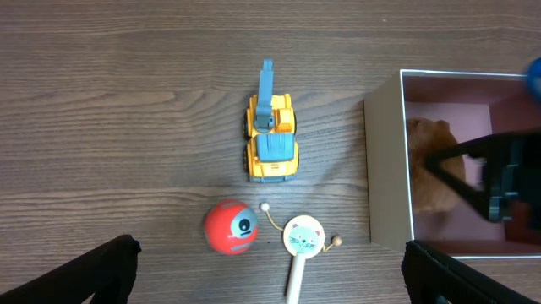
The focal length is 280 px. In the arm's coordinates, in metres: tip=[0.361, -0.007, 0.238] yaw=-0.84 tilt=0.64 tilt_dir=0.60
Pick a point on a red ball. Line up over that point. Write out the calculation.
Red ball: at (230, 228)
Where the gripper would land: (251, 217)
Gap right in the picture ≈ -0.021 m
Gap up in the picture ≈ -0.010 m
Picture right, in the arm's axes = (cos(yaw), sin(yaw)) = (cos(-0.84), sin(-0.84)) = (0.667, -0.745)
Picture up, in the arm's axes = (-sin(yaw), cos(yaw)) = (0.745, 0.667)
Move = gap right * picture right + gap up * picture up = -0.021 * (0.667, -0.745) + (-0.010) * (0.745, 0.667) = (-0.021, 0.009) m
Goal = tip + move = (0.361, -0.007) + (-0.021, 0.009) = (0.340, 0.002) m
Length of the move = sqrt((-0.021)^2 + 0.009^2) = 0.023 m
Lined up already (within 0.02 m)? 0.023 >= 0.02, so no
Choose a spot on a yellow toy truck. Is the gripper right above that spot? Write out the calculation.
Yellow toy truck: at (270, 138)
Where the gripper would land: (251, 217)
Gap right in the picture ≈ 0.017 m
Gap up in the picture ≈ 0.080 m
Picture right, in the arm's axes = (cos(yaw), sin(yaw)) = (cos(-0.84), sin(-0.84)) = (0.667, -0.745)
Picture up, in the arm's axes = (-sin(yaw), cos(yaw)) = (0.745, 0.667)
Move = gap right * picture right + gap up * picture up = 0.017 * (0.667, -0.745) + 0.080 * (0.745, 0.667) = (0.071, 0.041) m
Goal = tip + move = (0.361, -0.007) + (0.071, 0.041) = (0.432, 0.034) m
Length of the move = sqrt(0.071^2 + 0.041^2) = 0.082 m
Lined up (within 0.02 m)? 0.082 >= 0.02, so no
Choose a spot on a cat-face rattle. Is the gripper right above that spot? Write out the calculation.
Cat-face rattle: at (302, 241)
Where the gripper would land: (251, 217)
Gap right in the picture ≈ 0.062 m
Gap up in the picture ≈ -0.029 m
Picture right, in the arm's axes = (cos(yaw), sin(yaw)) = (cos(-0.84), sin(-0.84)) = (0.667, -0.745)
Picture up, in the arm's axes = (-sin(yaw), cos(yaw)) = (0.745, 0.667)
Move = gap right * picture right + gap up * picture up = 0.062 * (0.667, -0.745) + (-0.029) * (0.745, 0.667) = (0.020, -0.066) m
Goal = tip + move = (0.361, -0.007) + (0.020, -0.066) = (0.381, -0.073) m
Length of the move = sqrt(0.020^2 + (-0.066)^2) = 0.069 m
Lined up (within 0.02 m)? 0.069 >= 0.02, so no
